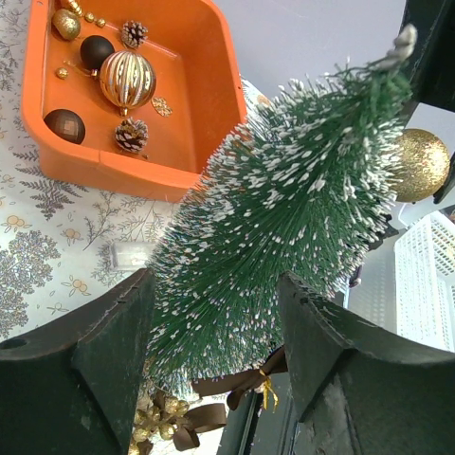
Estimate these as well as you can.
**Question:** If you scanned the image starting at its left edge, which would you reach last, the dark ball located at column 64, row 123 or the gold glitter ball located at column 421, row 171? Answer in JSON.
**Answer:** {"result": "the gold glitter ball"}

**Question:** Suppose a light puff of air blows the pine cone located at column 133, row 132 slightly toward the camera's right. Do the pine cone located at column 133, row 132 and the gold glitter ball located at column 421, row 171 end up further apart or closer together? Answer in JSON.
**Answer:** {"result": "closer together"}

**Question:** When sorting by increasing size, is it an error if the gold glitter ball located at column 421, row 171 comes earlier than the striped gold bauble located at column 128, row 80? Answer in JSON.
**Answer:** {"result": "no"}

**Question:** If this picture were rotated 180 degrees, would the pine cone located at column 133, row 132 end up to the left or right of the dark ball located at column 64, row 123? Answer in JSON.
**Answer:** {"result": "left"}

